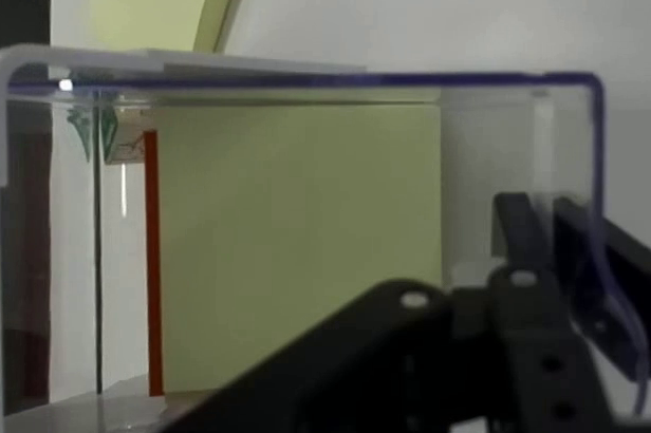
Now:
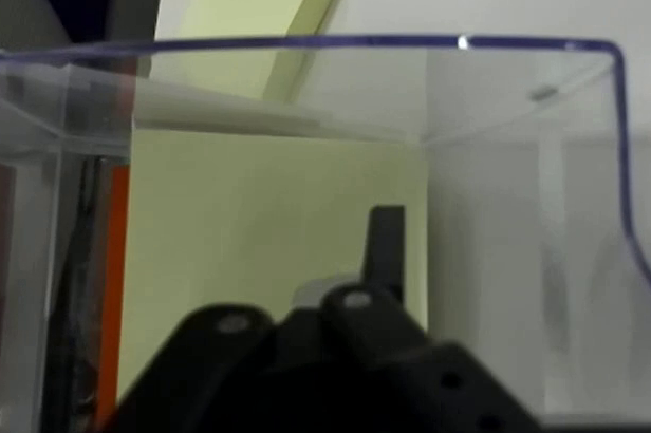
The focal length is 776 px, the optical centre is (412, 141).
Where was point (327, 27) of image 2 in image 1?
out of view
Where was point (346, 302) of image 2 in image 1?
on the gripper
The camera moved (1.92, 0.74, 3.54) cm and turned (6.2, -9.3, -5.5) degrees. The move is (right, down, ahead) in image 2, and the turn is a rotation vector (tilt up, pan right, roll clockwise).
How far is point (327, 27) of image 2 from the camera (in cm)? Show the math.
Match in image 1: out of view, so can't triangulate
Estimated depth ≈ 27.9 cm
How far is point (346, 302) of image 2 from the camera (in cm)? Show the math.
Match in image 1: it moves with the camera, so can't triangulate
Estimated depth ≈ 12.2 cm
